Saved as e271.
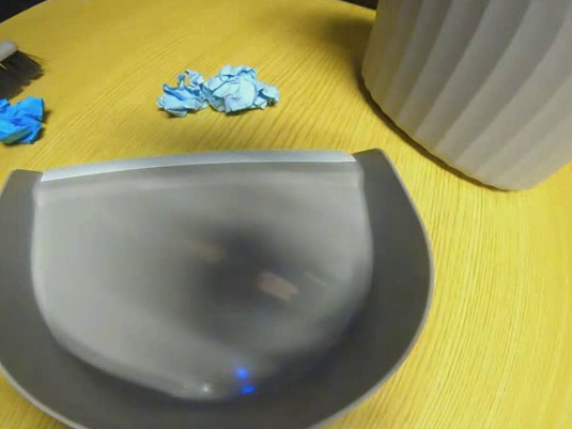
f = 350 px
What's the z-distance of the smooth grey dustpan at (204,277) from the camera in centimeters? The z-distance from the camera to the smooth grey dustpan at (204,277) is 15.3 centimetres.
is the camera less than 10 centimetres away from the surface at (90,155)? No
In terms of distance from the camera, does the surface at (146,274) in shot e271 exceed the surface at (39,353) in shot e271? Yes
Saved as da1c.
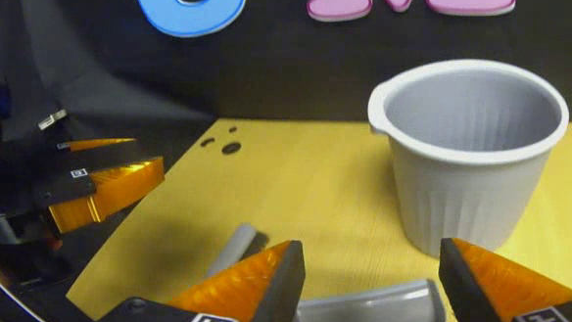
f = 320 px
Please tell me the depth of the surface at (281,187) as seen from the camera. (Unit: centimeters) The distance between the lens and the surface at (281,187) is 59.1 centimetres.
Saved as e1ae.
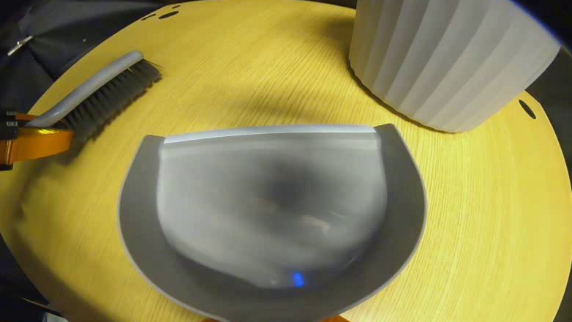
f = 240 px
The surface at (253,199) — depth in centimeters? In this image, the depth of the surface at (253,199) is roughly 15.9 centimetres.
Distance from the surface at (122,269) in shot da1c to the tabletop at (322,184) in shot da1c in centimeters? Measured in 3D, the distance from the tabletop at (322,184) in shot da1c to the surface at (122,269) in shot da1c is 44.3 centimetres.
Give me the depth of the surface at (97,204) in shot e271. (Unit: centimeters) Seen from the camera, the surface at (97,204) in shot e271 lies at a depth of 15.7 centimetres.
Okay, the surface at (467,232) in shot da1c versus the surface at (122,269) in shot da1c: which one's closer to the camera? Between the surface at (467,232) in shot da1c and the surface at (122,269) in shot da1c, the one more in the foreground is the surface at (467,232) in shot da1c.
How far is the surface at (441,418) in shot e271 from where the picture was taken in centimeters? As far as I can tell, the surface at (441,418) in shot e271 is 13.9 centimetres from the camera.
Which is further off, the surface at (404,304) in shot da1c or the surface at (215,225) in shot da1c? Looking at the surface at (404,304) in shot da1c and the surface at (215,225) in shot da1c, the one further back is the surface at (215,225) in shot da1c.
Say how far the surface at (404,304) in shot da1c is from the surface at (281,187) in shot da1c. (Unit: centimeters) Straight-line distance, the surface at (404,304) in shot da1c to the surface at (281,187) in shot da1c: 32.9 centimetres.
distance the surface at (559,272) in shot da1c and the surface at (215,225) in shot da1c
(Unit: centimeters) The Euclidean distance from the surface at (559,272) in shot da1c to the surface at (215,225) in shot da1c measures 55.2 centimetres.
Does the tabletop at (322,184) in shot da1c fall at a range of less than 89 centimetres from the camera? Yes
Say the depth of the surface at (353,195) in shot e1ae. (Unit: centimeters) The camera sees the surface at (353,195) in shot e1ae at a depth of 16.0 centimetres.
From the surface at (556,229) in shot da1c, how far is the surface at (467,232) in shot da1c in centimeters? The surface at (467,232) in shot da1c lies at a distance from the surface at (556,229) in shot da1c of about 18.3 centimetres.
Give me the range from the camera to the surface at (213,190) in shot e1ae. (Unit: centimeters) Looking through the camera, the surface at (213,190) in shot e1ae is about 16.2 centimetres away.
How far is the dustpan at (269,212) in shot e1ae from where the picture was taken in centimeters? The dustpan at (269,212) in shot e1ae lies at roughly 15.5 centimetres from the camera.
